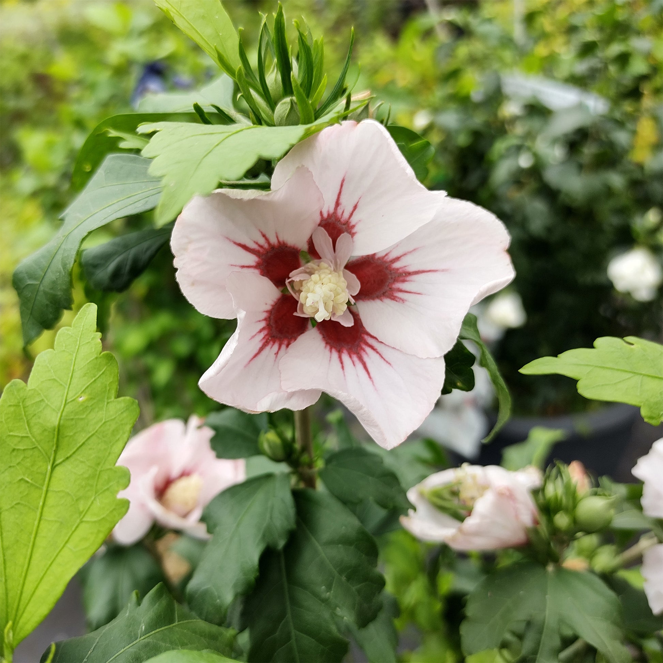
Before I pick it up, is the hibiscus petal @ (x=362, y=185) wider than 2 cm? (Y/N)
Y
Verify: width of the pink hibiscus flower @ (x=344, y=284) > 4.9 cm? (Y/N)
Y
From this vantage point, how far off is the green leaf @ (x=212, y=156)? Answer in centimetres. Round it. Leave out the unit.
21
